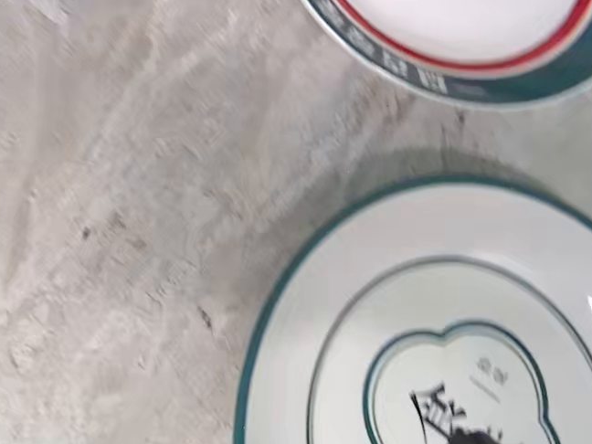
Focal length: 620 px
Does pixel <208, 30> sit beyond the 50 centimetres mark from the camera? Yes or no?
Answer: no
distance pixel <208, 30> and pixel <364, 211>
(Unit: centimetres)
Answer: approx. 10.3 centimetres
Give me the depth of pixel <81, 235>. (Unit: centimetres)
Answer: approx. 25.0 centimetres
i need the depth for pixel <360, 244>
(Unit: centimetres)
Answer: approx. 27.5 centimetres
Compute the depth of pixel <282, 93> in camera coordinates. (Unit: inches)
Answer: approx. 11.2 inches
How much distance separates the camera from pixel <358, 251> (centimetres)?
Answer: approx. 27.6 centimetres
